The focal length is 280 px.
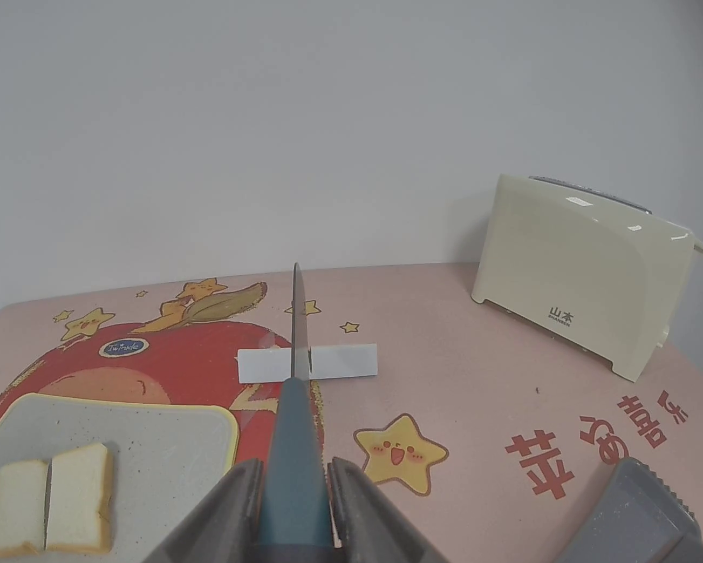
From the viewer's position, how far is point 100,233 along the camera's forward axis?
0.342m

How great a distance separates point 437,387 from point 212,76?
17.59 inches

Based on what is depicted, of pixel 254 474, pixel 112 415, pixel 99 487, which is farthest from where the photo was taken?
pixel 112 415

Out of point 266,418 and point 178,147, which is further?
point 178,147

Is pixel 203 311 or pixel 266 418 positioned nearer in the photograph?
pixel 266 418

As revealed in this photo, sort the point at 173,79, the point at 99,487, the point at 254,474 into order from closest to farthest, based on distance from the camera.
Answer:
the point at 254,474
the point at 99,487
the point at 173,79

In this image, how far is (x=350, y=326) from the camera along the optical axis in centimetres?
30.3

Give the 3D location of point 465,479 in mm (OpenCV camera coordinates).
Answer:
(79, 124, 151)

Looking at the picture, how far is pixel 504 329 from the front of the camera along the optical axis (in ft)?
1.008

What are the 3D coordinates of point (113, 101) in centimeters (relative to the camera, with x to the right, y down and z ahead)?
(-31.9, -27.4, 27.4)

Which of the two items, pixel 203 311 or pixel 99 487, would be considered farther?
pixel 203 311

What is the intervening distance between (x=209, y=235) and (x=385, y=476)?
0.385 meters

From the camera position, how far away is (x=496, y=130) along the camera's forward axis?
397 mm

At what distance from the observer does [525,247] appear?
29.9 centimetres

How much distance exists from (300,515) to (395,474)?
12.3cm

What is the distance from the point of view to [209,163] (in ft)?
1.134

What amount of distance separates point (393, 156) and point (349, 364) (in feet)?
0.995

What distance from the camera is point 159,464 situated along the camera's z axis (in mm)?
135

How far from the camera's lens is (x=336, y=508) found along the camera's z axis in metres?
0.061

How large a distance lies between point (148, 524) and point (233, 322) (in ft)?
0.746

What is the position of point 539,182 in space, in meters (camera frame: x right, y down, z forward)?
(0.206, -0.111, 0.278)

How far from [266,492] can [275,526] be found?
0.012 m

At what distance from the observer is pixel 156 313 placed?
31.3 cm
